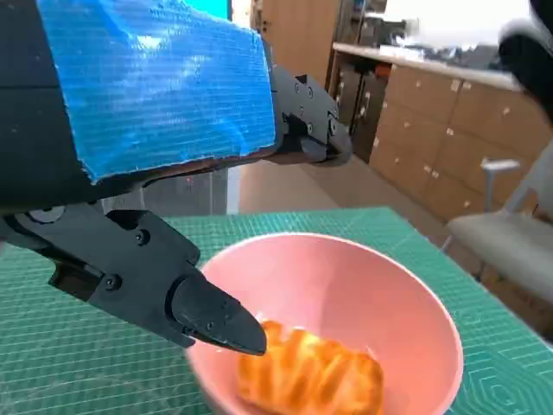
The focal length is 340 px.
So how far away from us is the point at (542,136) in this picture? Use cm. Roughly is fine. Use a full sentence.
The camera is separated from the point at (542,136) by 147 cm.
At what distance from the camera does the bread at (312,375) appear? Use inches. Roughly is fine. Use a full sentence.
The camera is separated from the bread at (312,375) by 9 in.
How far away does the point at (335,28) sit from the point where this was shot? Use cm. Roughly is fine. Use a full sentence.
Measured from the camera, the point at (335,28) is 328 cm away.
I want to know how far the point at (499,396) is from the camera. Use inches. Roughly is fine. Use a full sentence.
The point at (499,396) has a depth from the camera of 12 in.
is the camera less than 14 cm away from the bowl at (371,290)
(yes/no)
no
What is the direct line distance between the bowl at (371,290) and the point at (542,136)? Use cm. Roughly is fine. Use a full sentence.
The point at (542,136) lies at a distance from the bowl at (371,290) of about 163 cm.
